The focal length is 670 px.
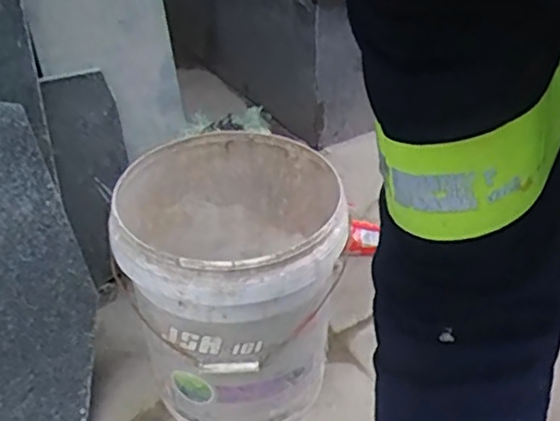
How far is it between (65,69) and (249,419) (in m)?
0.664

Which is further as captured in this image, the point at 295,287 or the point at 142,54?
the point at 142,54

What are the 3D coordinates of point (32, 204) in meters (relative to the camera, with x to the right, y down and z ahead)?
(-0.367, -0.008, 1.016)

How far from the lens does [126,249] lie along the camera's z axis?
851mm

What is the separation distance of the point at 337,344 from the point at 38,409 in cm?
50.1

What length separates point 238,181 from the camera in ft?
3.542

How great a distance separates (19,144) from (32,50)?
0.621ft

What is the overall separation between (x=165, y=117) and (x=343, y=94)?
1.822 ft

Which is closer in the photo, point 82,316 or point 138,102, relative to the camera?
point 82,316

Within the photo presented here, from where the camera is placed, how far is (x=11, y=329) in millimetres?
990

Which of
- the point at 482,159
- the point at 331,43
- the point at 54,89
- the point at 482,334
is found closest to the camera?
the point at 482,159

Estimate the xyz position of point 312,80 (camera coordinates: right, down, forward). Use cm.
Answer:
(8.0, -31.7, 163.1)

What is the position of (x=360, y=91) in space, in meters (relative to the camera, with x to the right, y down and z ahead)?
(0.205, -0.303, 1.697)

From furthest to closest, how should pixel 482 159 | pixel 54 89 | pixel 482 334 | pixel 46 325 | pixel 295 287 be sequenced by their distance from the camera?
pixel 54 89 → pixel 46 325 → pixel 295 287 → pixel 482 334 → pixel 482 159

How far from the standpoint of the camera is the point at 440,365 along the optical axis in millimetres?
326

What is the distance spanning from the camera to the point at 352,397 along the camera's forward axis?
108.8 cm

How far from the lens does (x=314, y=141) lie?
1.727 m

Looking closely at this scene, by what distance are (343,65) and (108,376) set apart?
92.8cm

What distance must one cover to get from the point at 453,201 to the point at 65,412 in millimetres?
881

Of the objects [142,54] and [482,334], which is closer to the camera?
[482,334]

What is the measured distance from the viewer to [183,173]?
3.413 feet

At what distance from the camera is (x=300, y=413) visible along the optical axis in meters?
1.061

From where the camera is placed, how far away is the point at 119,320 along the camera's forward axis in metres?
1.228
